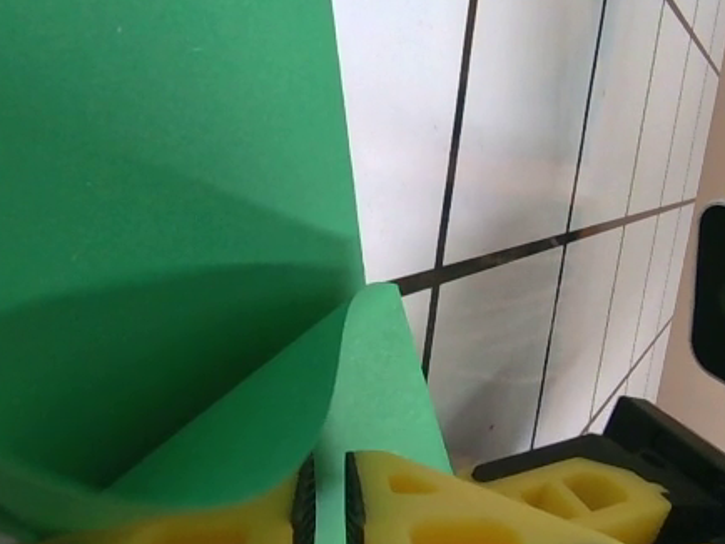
Tell me whether the spot at pixel x=491, y=85 is closer to the camera than the spot at pixel x=329, y=47.
A) Yes
B) No
Answer: B)
distance from camera to the spot at pixel x=134, y=314?
A) 3 cm
B) 5 cm
C) 7 cm
D) 11 cm
Answer: C)
I'd like the distance from the camera to the spot at pixel x=154, y=466.
A) 7 cm
B) 10 cm
C) 5 cm
Answer: A)
Is the spot at pixel x=428, y=241 set back farther from the camera than the spot at pixel x=664, y=171?
A) Yes
B) No
Answer: B)
How far off is the spot at pixel x=373, y=164 from whoever took this picture?
A) 11 cm
B) 5 cm
Answer: A)
